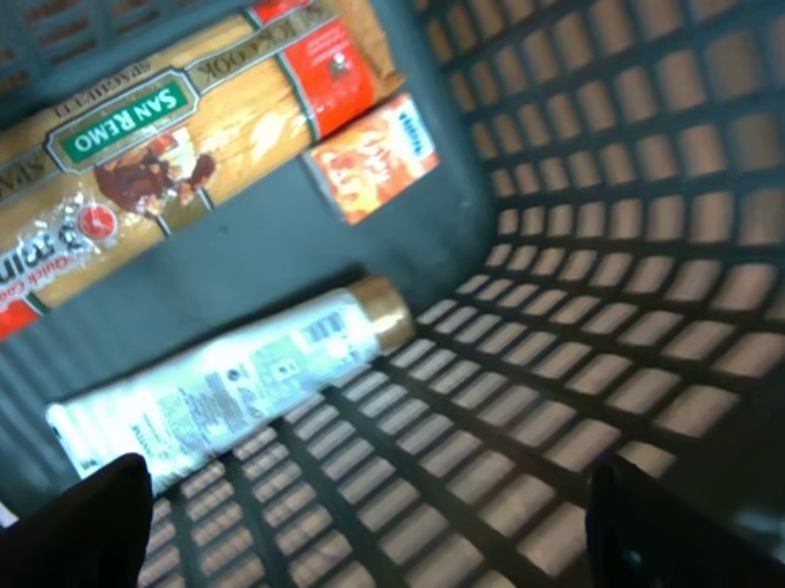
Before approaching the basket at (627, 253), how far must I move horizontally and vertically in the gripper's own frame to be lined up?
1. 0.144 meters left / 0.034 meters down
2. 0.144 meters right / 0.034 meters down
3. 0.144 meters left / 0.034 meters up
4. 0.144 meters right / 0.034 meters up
2. 0.144 meters right / 0.034 meters down
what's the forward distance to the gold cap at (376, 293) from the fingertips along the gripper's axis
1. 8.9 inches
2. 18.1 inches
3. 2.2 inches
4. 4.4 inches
1. 8.9 inches
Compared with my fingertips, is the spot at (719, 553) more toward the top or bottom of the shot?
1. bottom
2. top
1. bottom
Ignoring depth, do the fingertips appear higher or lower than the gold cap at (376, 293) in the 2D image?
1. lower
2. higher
1. lower
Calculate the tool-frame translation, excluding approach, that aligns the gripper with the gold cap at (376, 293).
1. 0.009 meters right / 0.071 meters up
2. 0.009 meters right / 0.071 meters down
2. 0.009 meters right / 0.071 meters down
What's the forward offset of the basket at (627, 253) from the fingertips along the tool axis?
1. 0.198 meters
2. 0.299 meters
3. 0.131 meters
1. 0.198 meters
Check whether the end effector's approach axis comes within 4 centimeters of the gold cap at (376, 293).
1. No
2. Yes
1. No
